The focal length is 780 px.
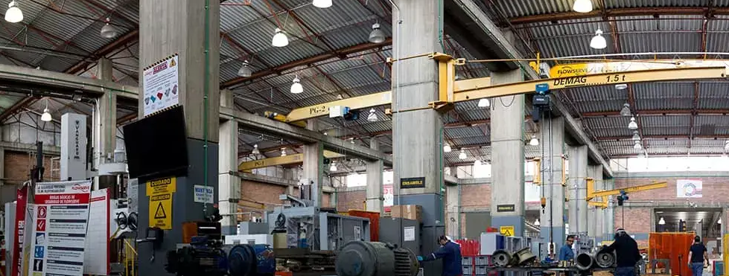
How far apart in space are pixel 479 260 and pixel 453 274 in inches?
94.7

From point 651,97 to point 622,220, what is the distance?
15882 millimetres

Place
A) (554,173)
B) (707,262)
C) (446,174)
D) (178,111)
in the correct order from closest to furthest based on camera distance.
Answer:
(178,111), (554,173), (707,262), (446,174)

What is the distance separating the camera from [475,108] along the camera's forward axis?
36656mm

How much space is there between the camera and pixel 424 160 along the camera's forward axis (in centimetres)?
1704

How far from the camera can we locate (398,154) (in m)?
17.4

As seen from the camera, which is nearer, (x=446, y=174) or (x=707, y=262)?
(x=707, y=262)

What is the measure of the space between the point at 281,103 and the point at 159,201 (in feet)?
80.4

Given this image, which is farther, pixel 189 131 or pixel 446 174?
pixel 446 174

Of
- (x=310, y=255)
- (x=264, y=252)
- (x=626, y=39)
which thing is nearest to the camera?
(x=264, y=252)

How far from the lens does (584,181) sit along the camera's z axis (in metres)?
37.6

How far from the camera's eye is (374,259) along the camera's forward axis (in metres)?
6.18

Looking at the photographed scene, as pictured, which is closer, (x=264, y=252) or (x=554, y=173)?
(x=264, y=252)

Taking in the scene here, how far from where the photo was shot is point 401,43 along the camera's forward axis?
17896 millimetres

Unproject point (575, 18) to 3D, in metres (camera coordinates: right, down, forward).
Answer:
(6.35, -3.60, 23.54)

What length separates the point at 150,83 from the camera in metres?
10.5

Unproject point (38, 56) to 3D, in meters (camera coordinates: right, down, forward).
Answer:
(-12.15, -3.05, 28.97)

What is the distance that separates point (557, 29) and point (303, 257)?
1612cm

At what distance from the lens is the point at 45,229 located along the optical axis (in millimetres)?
10816

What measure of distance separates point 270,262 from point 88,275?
5.75 meters

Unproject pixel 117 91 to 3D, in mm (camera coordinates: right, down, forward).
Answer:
(-8778, -1665, 27641)

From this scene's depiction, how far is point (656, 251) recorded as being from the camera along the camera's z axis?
27.6 metres

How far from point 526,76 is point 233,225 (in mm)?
12004
